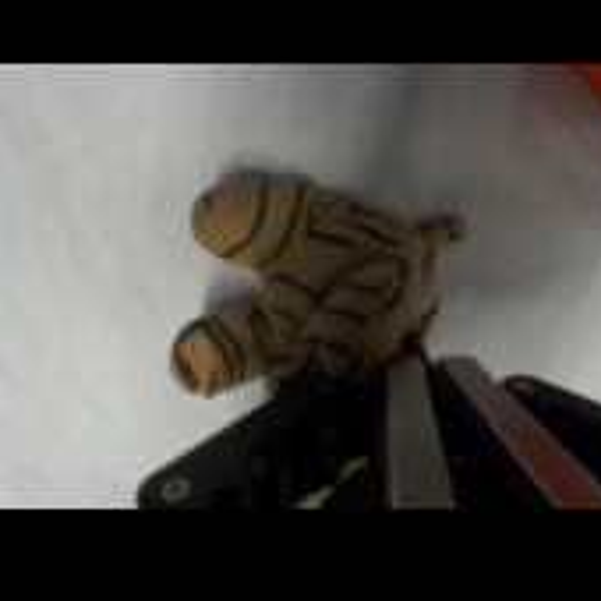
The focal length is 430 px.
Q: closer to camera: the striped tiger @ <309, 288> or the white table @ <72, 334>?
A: striped tiger
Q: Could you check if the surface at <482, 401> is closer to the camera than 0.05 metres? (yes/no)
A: no
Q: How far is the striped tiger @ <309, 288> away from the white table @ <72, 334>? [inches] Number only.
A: 4.4
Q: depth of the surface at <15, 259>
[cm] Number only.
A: 17.5
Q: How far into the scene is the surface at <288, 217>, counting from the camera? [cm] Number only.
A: 14.4
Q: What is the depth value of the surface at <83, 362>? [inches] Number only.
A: 7.5
